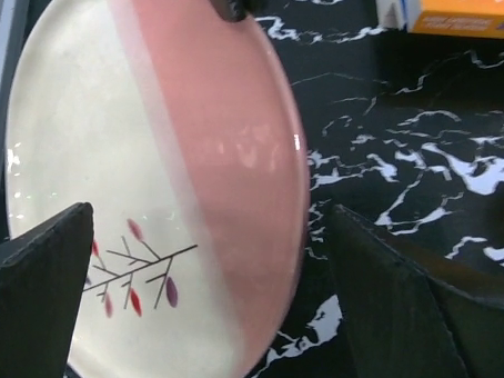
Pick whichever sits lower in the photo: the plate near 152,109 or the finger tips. the finger tips
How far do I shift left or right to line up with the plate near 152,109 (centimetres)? left by 2.2
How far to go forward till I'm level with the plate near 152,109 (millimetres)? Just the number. 53
